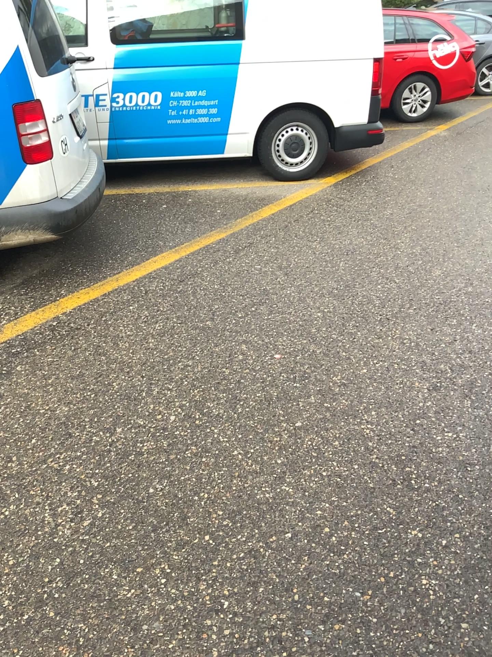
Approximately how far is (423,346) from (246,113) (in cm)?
312

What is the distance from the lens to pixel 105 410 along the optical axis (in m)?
2.32

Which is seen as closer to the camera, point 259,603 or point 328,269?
point 259,603

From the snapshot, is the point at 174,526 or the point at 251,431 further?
the point at 251,431

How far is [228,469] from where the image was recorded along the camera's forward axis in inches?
79.0

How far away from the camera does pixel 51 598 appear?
1.58 meters

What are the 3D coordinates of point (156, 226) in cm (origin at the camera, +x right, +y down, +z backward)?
(-69, -74, -425)

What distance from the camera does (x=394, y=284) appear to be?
3.33m

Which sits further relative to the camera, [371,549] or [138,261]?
[138,261]

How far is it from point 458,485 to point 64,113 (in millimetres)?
2676

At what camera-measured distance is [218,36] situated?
463 centimetres

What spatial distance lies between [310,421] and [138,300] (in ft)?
4.64

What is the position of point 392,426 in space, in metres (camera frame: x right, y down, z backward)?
(0.60, 0.42, -2.21)

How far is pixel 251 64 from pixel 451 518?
13.7ft

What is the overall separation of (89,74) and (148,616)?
4.37m

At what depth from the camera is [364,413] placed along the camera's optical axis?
7.51ft

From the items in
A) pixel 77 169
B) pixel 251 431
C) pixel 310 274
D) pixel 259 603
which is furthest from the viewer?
pixel 310 274

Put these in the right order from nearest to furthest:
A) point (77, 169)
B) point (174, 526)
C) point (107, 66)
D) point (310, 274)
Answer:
point (174, 526)
point (77, 169)
point (310, 274)
point (107, 66)

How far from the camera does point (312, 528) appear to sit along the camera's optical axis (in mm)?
1772

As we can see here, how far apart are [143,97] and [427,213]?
2.61m

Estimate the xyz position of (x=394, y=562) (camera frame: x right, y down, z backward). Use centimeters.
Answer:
(46, 73, -166)

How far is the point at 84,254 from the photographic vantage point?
12.4 ft

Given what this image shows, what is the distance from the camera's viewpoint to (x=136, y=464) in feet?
6.69
